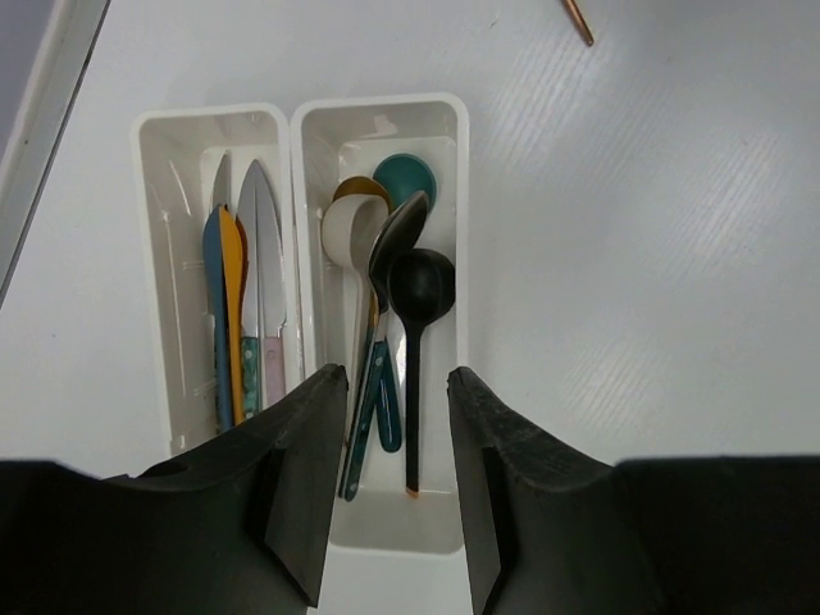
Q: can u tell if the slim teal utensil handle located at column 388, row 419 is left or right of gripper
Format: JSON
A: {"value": "left"}
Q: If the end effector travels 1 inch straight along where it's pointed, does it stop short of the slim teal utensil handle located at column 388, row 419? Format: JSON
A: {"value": true}
